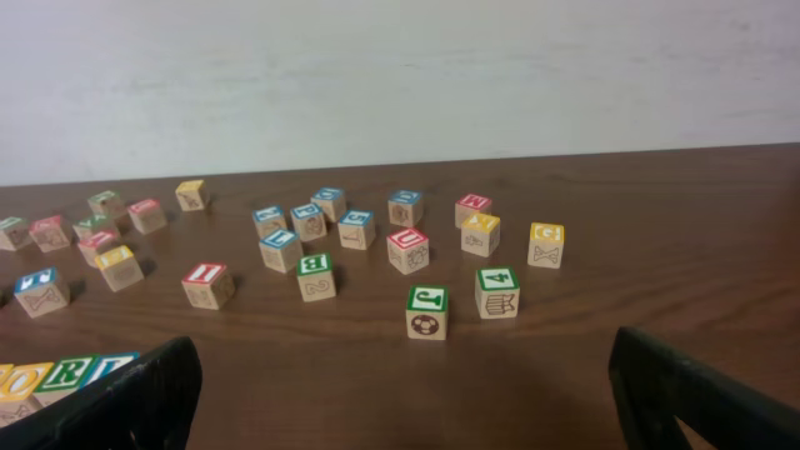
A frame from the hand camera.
How far is the yellow-faced cube located at (545, 250) displaced sideways from the gripper fingers? Answer in centimetres. Return JSON. Count left as positive.
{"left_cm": -13.8}

How far ahead of your fingertips is the yellow-faced cube located at (545, 250), counting only the way the gripper faces? Answer in centimetres. Return JSON.
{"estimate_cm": 26.3}

If the gripper moves 60 cm in the direction it points, is it still short of the red-faced cube located at (409, 258), or not? Return JSON.
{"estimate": false}

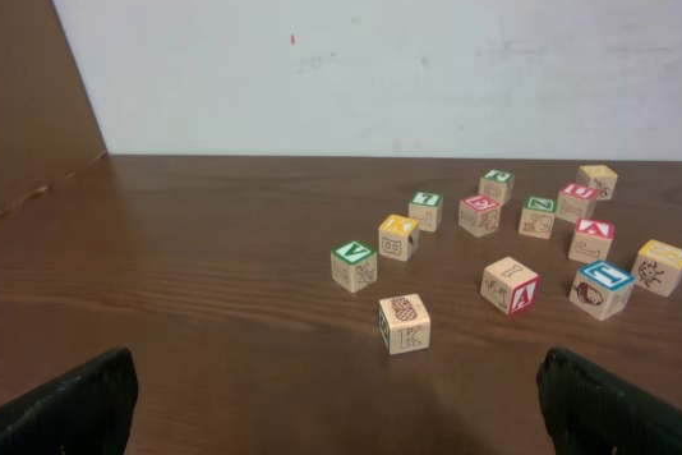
How far is the yellow-faced cube located at (660, 262) displaced sideways from the gripper fingers? Answer in centimetres. Return JSON. Count left as positive.
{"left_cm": -26.1}

How far ahead of your fingertips is the yellow-faced cube located at (660, 262), counting only the way the gripper faces? Answer in centimetres. Return JSON.
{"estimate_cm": 21.1}

